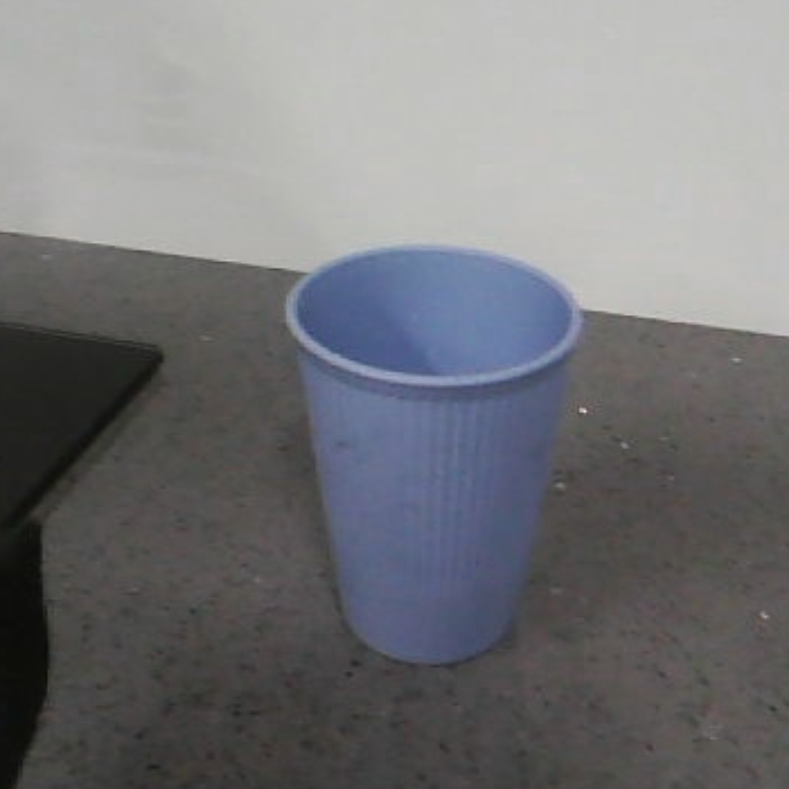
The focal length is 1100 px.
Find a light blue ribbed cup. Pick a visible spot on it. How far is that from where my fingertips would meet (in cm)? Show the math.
Where the fingertips would meet: pixel (454, 603), depth ≈ 11.7 cm
Light blue ribbed cup: pixel (436, 350), depth ≈ 35.2 cm
Forward = object depth − fingertip depth = 35.2 − 11.7 = 23.5 cm
Right of the fingertips ≈ -0.5 cm
Down from the fingertips ≈ -1.7 cm
Total distance = √(forward² + right² + down²) = √(23.5² + (-0.5)² + (-1.7)²) = 23.6 cm
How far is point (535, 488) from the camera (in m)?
0.311
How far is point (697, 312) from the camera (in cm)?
54.5
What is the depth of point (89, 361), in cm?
46.8
